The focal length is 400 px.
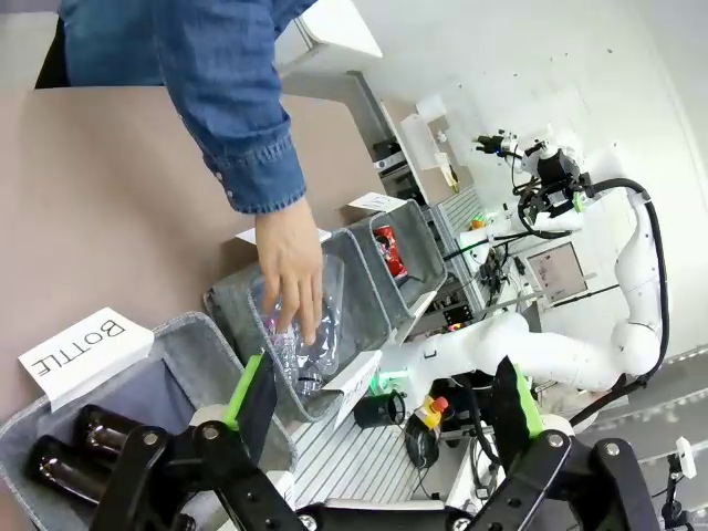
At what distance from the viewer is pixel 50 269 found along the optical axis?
36.4cm

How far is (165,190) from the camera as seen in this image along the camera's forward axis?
1.737 feet

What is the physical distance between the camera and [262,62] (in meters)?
0.366

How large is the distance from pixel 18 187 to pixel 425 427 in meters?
1.149

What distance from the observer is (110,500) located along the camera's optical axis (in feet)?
0.218

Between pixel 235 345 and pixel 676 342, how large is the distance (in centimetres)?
430.0

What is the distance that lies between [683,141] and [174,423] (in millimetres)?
3941

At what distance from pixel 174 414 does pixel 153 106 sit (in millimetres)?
458

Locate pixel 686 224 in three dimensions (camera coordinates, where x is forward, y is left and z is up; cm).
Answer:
(272.5, -300.4, 42.8)

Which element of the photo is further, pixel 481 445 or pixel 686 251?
pixel 686 251

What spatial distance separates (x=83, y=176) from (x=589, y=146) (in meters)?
3.573

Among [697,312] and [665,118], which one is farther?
[697,312]

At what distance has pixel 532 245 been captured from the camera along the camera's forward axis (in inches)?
116.28

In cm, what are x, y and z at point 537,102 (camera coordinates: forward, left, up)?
(299.3, -156.7, 144.9)

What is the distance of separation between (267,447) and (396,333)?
0.404 m

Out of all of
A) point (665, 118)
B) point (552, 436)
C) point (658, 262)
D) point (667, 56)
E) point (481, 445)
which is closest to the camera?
point (552, 436)

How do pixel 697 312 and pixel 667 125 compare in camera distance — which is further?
pixel 697 312

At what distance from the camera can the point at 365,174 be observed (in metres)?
1.048

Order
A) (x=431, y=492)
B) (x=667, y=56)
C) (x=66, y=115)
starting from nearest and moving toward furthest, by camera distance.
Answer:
(x=66, y=115) < (x=431, y=492) < (x=667, y=56)

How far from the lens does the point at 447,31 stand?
10.012ft

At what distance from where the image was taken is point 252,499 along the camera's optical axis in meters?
0.075

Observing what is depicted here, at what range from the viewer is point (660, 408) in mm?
2745

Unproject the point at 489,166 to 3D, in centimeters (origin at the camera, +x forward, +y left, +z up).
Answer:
(328.7, -117.6, 91.2)
